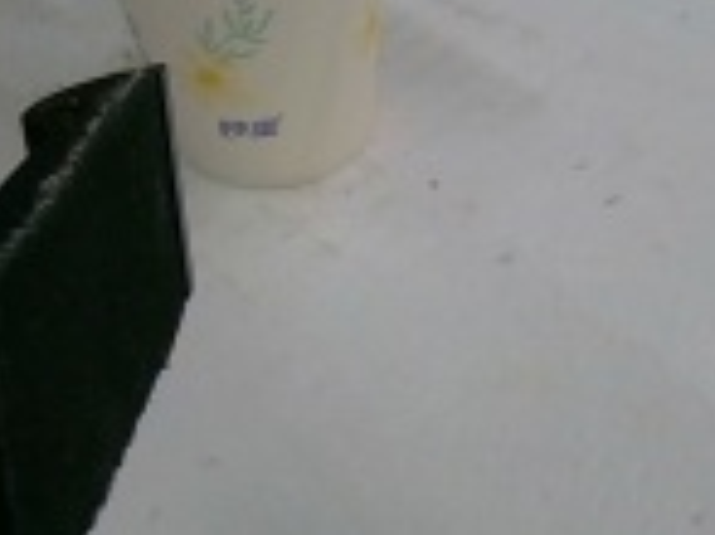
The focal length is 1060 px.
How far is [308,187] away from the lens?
0.27 metres

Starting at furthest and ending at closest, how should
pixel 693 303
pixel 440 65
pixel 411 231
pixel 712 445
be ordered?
pixel 440 65 → pixel 411 231 → pixel 693 303 → pixel 712 445

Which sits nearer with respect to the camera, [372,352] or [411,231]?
[372,352]

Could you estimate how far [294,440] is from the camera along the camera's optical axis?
216mm

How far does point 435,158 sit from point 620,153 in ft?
0.16

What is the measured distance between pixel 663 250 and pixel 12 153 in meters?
0.17

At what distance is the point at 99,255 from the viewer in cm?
9.3

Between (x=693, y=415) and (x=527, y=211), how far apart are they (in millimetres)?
68

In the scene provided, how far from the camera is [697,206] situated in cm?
25.1

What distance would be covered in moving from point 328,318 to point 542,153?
0.247ft

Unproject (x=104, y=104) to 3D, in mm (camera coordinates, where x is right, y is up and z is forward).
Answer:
(-23, 15, 98)

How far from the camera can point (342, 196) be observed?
0.872 feet

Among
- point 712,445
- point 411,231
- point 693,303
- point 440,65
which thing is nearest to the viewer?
point 712,445

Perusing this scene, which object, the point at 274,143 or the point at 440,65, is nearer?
the point at 274,143

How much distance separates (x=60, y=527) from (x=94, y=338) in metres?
0.01

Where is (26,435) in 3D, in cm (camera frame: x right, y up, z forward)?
(-2.4, -1.2, 8.1)

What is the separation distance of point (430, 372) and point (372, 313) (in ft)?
0.07

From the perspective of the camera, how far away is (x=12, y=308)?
0.08 meters

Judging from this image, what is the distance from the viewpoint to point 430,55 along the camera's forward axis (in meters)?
0.30

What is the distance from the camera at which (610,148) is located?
269 millimetres

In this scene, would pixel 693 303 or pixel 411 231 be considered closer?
pixel 693 303

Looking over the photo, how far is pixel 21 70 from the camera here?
12.49 inches

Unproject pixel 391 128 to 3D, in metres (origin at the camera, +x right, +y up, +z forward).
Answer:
(0.010, 0.037, 0.282)
